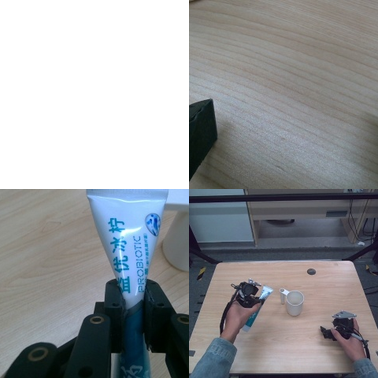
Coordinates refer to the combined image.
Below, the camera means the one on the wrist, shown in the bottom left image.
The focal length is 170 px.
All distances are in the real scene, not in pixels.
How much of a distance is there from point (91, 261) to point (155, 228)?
0.164 metres

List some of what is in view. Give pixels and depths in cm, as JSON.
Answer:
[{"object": "white-and-teal soft plastic tube", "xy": [125, 239], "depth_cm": 8.5}]

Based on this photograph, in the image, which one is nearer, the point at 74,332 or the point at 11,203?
the point at 74,332

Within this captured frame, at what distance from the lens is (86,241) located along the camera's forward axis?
254mm

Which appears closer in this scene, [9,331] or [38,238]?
[9,331]

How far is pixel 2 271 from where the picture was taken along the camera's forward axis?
0.817 feet

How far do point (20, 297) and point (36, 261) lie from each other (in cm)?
5.4

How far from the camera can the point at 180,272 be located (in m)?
0.228

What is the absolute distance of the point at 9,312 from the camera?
22.9 cm

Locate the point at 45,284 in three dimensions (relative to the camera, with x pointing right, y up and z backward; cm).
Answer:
(-6.5, -0.2, -23.8)

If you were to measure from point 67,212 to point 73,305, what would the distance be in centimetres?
14.9

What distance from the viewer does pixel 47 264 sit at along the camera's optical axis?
24.7 centimetres

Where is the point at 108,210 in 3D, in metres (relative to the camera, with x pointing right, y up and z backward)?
(0.007, 0.036, -0.084)

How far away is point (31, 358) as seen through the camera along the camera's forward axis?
2.26 inches

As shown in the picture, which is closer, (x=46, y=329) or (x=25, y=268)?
(x=46, y=329)

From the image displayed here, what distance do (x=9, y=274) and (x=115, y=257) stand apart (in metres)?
0.203

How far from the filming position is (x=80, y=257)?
0.247 metres

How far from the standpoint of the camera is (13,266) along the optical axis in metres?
0.250
